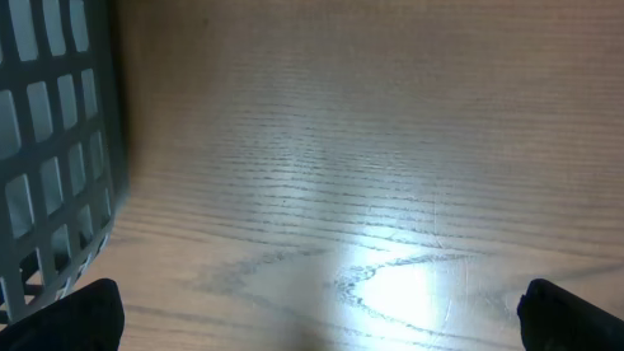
1. is point <216, 99> more distant from the lens than point <221, 285>
Write 1 for yes and 0 for no.
0
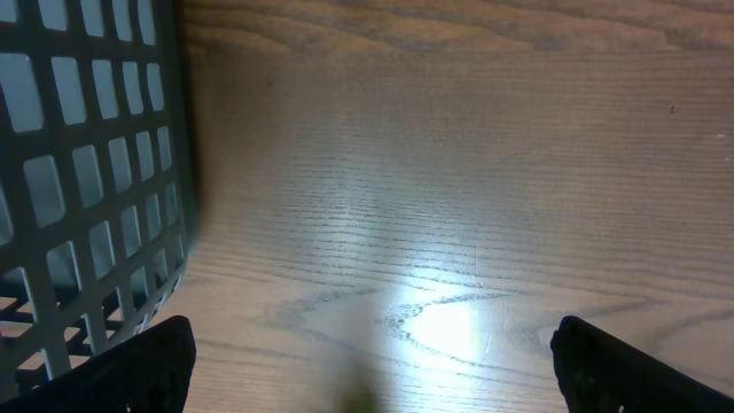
2. is point <666, 68> more distant from the lens than point <31, 335>
Write 1 for yes and 0 for no.
1
